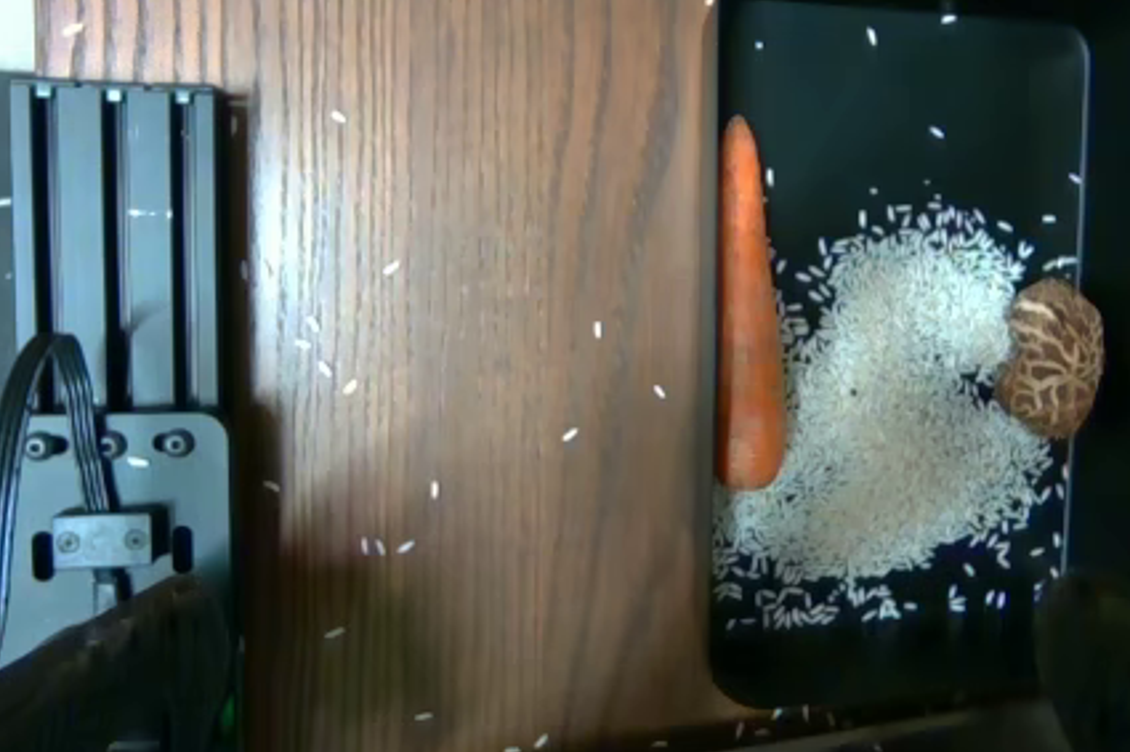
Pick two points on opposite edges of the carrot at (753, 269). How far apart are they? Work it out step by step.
Physical size ≈ 12.4 cm
Edges: (750, 487), (755, 147)
Size in pixels = √((755 − 750)² + (487 − 147)²) = 340 px
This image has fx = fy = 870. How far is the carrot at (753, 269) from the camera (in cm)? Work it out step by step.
Distance from the camera = focal length × physical size / size in pixels = 870 × 12.4 / 340 = 31.7 cm
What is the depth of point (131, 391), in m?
0.274
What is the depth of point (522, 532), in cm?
32.5
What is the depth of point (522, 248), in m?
0.316
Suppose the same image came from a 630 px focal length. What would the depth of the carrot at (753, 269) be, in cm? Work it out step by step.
Distance from the camera = focal length × physical size / size in pixels = 630 × 12.4 / 340 = 23.0 cm
